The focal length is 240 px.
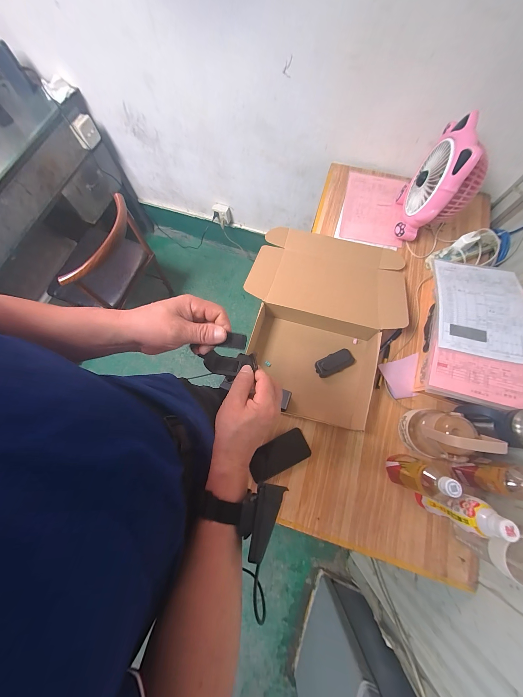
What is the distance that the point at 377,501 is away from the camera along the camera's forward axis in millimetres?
586

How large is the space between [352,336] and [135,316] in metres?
0.587

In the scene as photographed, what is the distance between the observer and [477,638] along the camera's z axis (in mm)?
499

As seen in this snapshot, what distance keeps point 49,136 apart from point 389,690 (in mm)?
2189

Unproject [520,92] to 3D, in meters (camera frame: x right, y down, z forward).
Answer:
(0.744, -0.735, 0.682)

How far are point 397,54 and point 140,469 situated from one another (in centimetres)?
113.7

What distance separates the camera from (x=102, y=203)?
1139 mm

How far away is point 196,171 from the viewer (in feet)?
3.632

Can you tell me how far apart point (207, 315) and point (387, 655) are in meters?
1.293

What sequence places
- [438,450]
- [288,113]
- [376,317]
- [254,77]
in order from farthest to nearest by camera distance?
[288,113], [254,77], [376,317], [438,450]

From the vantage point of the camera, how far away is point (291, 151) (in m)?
0.929

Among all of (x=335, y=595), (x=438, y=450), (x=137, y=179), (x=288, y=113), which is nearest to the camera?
(x=438, y=450)

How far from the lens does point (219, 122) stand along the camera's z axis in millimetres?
899

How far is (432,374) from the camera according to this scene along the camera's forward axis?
578 millimetres

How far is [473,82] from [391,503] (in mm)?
1179

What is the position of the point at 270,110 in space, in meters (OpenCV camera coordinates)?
(0.031, -0.821, 0.821)

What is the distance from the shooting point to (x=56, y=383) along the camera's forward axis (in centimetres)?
20.5

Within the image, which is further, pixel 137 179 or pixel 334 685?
pixel 137 179

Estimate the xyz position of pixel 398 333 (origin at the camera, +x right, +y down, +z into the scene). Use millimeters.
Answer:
(405, -45, 702)

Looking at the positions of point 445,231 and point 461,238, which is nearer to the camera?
point 461,238

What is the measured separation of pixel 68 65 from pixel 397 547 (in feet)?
5.844

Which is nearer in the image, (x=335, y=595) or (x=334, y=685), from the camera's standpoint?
(x=334, y=685)

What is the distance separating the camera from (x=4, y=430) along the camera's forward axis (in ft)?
0.506
